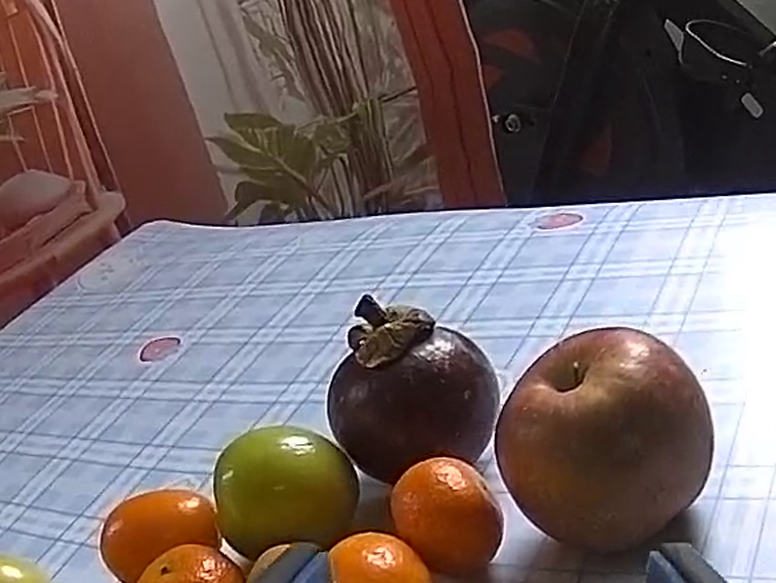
**Question:** the depth at the large round red apple? (Unit: inches)
**Answer:** Depth: 11 in.

**Question:** Is the large round red apple's width under 1 in?
**Answer:** Nope.

